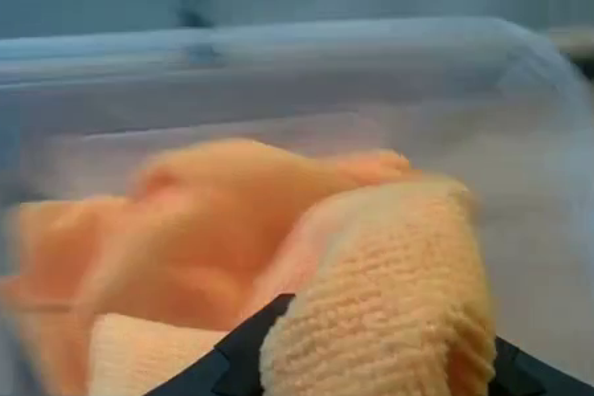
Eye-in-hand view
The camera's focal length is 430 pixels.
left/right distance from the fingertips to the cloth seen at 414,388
0.4 cm to the right
